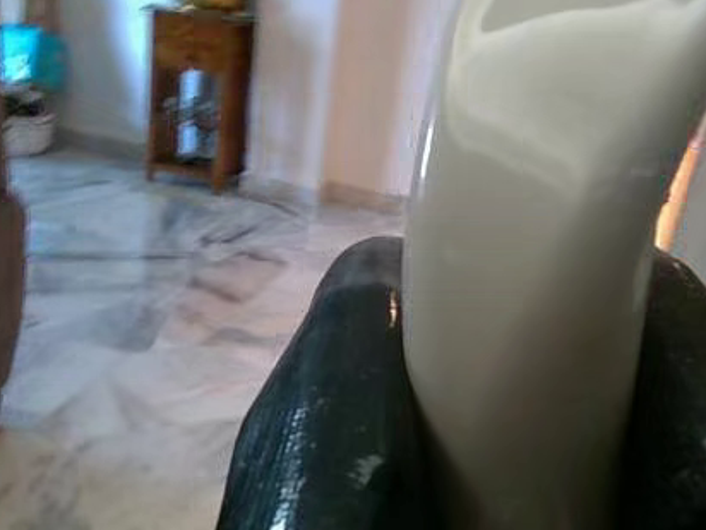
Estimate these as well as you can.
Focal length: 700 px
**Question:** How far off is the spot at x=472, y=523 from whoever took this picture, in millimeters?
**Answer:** 63mm

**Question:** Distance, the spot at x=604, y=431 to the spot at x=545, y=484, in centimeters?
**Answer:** 0.7cm

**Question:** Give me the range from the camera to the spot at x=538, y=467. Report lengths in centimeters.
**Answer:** 5.9cm

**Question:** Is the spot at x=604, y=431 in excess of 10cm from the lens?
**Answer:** no

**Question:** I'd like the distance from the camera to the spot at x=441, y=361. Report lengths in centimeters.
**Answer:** 6.0cm

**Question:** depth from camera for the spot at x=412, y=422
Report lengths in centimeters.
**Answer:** 6.1cm

